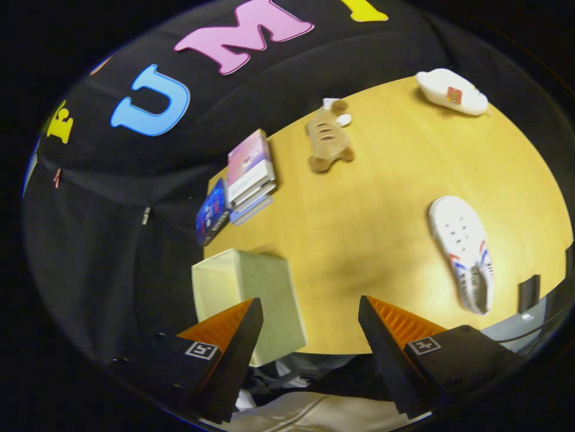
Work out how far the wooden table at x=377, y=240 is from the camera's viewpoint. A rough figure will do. 36 cm
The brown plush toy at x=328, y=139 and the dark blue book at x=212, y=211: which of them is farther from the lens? The dark blue book
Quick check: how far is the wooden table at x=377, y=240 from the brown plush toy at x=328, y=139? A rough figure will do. 30 cm
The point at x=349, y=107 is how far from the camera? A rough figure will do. 51 cm
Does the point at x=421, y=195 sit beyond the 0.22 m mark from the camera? Yep
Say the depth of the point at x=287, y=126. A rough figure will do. 70 cm
